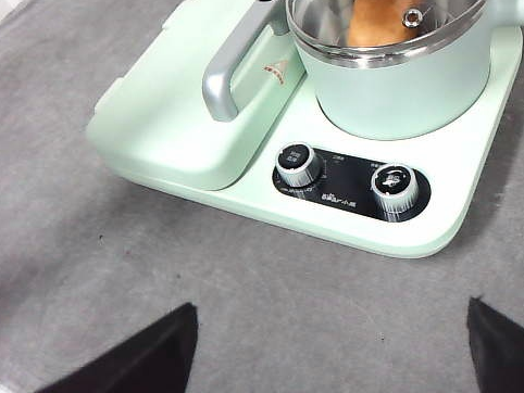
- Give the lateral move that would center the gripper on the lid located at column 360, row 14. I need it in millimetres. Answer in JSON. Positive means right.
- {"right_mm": 21}
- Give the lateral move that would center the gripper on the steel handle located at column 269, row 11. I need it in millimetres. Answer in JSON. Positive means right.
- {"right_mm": -54}
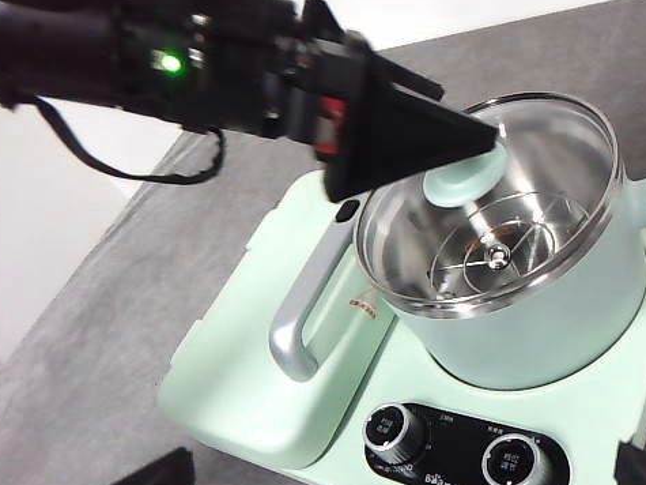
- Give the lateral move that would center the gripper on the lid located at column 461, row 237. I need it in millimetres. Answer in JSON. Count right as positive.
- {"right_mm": 34}
